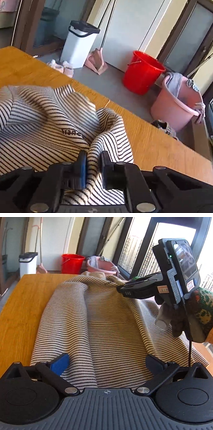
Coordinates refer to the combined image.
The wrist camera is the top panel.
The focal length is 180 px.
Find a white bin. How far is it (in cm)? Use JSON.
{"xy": [81, 45], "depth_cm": 139.9}
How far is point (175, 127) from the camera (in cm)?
133.2
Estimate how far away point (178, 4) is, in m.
1.370
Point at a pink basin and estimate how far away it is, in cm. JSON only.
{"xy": [177, 105], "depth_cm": 122.0}
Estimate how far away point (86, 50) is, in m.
1.492
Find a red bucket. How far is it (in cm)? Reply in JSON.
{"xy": [142, 75], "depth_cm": 153.0}
